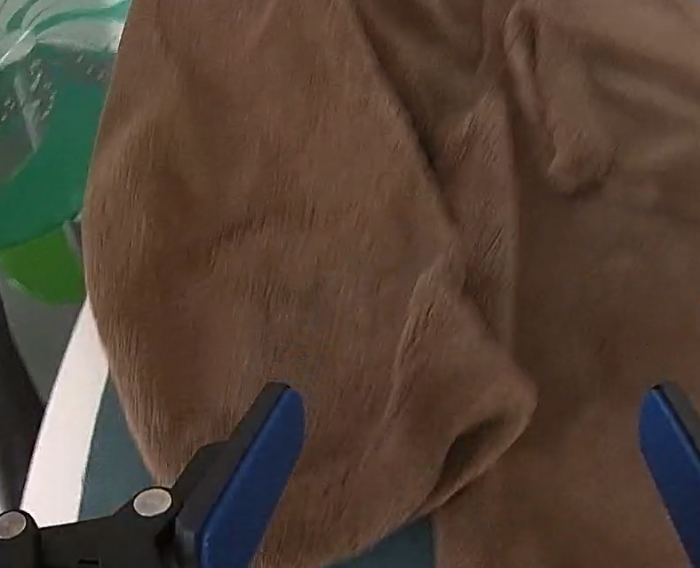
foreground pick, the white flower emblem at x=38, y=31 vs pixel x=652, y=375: Pixel x=652, y=375.
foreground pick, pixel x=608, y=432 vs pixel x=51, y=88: Pixel x=608, y=432.
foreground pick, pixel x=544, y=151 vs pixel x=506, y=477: Pixel x=506, y=477.
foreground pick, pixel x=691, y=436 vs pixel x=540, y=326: Pixel x=691, y=436.
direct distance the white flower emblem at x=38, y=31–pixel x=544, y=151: 46.4 cm.
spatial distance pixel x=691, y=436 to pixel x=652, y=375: 12.7 cm.
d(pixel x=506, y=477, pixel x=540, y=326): 5.9 cm.
